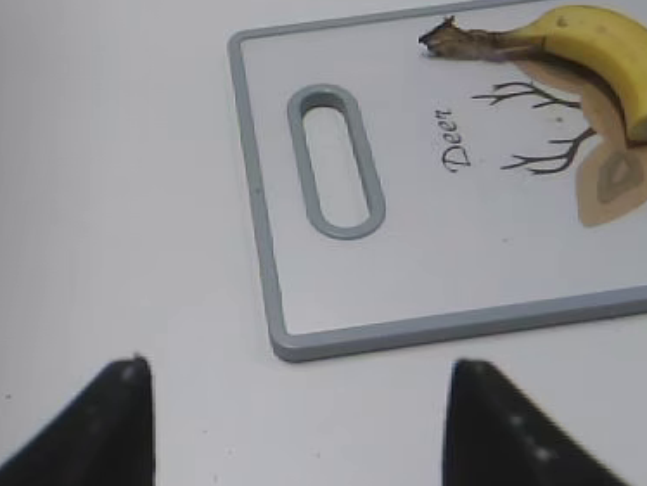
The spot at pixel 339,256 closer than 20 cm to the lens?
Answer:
No
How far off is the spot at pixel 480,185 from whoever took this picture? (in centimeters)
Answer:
43.7 cm
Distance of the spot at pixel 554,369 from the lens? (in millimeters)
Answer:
382 mm
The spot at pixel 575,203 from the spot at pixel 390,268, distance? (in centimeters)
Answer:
10.2 cm
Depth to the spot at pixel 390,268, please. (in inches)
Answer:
16.0 in
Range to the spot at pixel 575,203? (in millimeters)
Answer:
430 mm
